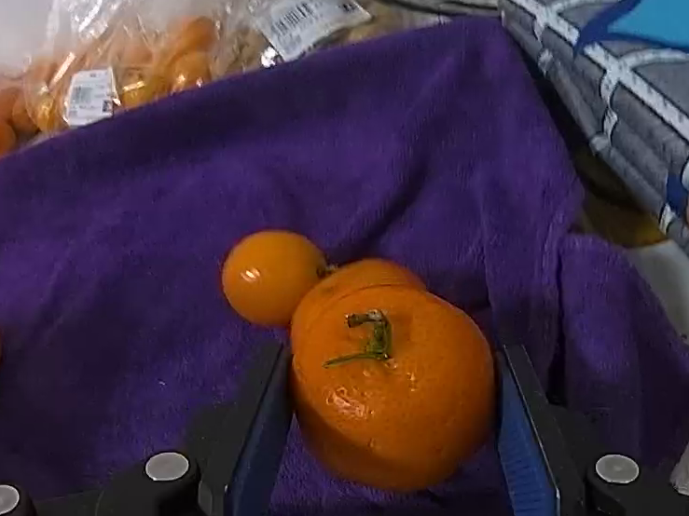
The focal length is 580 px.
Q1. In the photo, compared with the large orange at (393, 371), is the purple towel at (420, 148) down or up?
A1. Up

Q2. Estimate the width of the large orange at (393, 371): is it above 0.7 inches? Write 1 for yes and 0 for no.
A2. 1

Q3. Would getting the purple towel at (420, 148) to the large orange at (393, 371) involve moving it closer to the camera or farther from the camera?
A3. Closer

